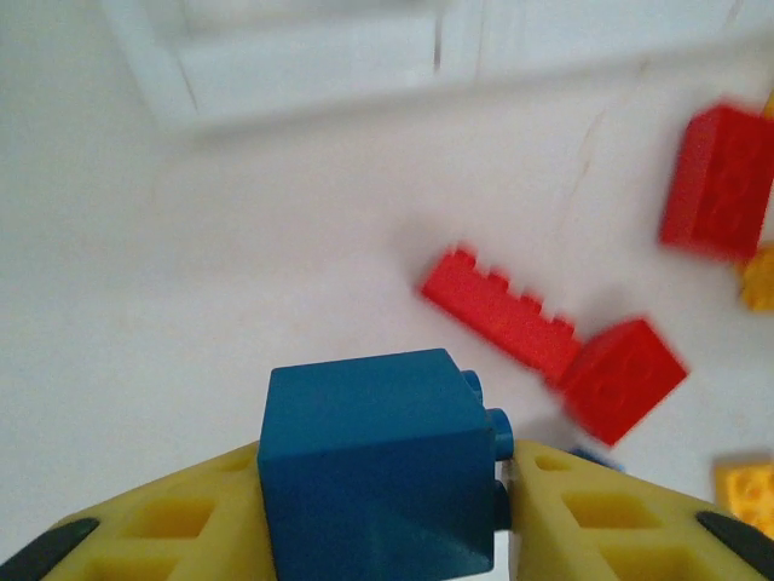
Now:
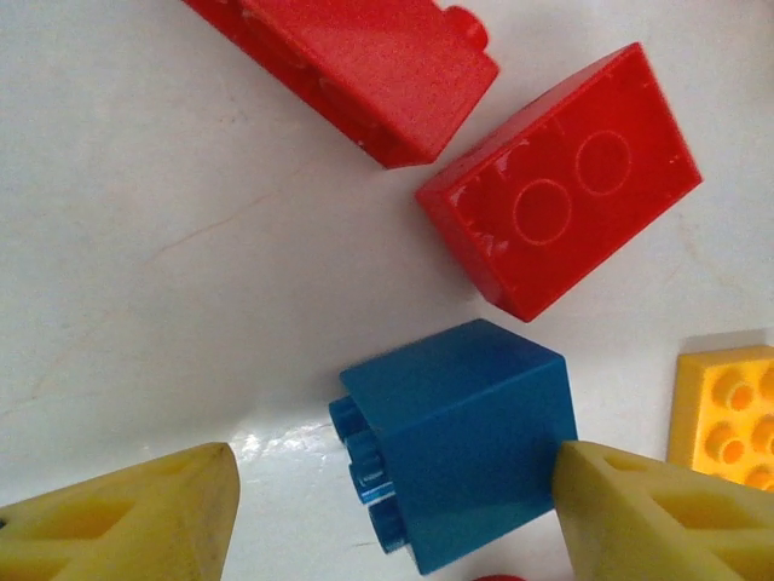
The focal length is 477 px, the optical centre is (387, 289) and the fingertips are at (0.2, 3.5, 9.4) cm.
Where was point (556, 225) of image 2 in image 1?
[618, 400]
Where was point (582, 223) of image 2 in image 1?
[630, 398]
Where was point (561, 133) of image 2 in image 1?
[613, 359]
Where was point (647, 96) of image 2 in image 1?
[651, 339]
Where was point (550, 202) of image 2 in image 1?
[614, 390]
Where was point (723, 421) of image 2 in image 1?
[748, 509]
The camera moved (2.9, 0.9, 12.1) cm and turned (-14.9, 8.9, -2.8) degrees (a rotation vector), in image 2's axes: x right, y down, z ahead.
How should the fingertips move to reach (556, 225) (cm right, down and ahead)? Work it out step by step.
Match in image 1: (618, 400)
Lens distortion: small
Without the rotation = (618, 400) rotated by (14.9, -8.9, 2.8) degrees = (525, 280)
Shift in y = 280 − 225 = 55 px
Pixels from centre = 280 − 289 = -9 px
Depth = (focal length × move down − pixels from centre × move ahead) / shift = (477 × 0.9 − (-9) × 12.1) / 55 = (429.3 − (-108.9)) / 55 = 538.2 / 55 = 9.8 cm
Right of the camera = (x − centre x) × depth / focal length = (556 − 387) × 9.8 / 477 = 3.5 cm
Down from the camera = (y − centre y) × depth / focal length = (225 − 289) × 9.8 / 477 = -1.3 cm
From the fingertips = (right, down, depth) − fingertips = (3.5, -1.3, 9.8) − (0.2, 3.5, 9.4) = (3.3, -4.8, 0.4) cm
Is that point where the fingertips would close? no
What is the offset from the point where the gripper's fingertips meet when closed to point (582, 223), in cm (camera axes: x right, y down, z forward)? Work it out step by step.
Match in image 1: (630, 398)
Lens distortion: small
Without the rotation = (630, 398) rotated by (14.9, -8.9, 2.8) degrees = (536, 278)
Shift in y = 278 − 223 = 55 px
Pixels from centre = 278 − 289 = -11 px
Depth = (focal length × move down − pixels from centre × move ahead) / shift = (477 × 0.9 − (-11) × 12.1) / 55 = (429.3 − (-133.1)) / 55 = 562.4 / 55 = 10.2 cm
Right of the camera = (x − centre x) × depth / focal length = (582 − 387) × 10.2 / 477 = 4.2 cm
Down from the camera = (y − centre y) × depth / focal length = (223 − 289) × 10.2 / 477 = -1.4 cm
From the fingertips = (right, down, depth) − fingertips = (4.2, -1.4, 10.2) − (0.2, 3.5, 9.4) = (4.0, -4.9, 0.8) cm
Is that point where the fingertips would close? no
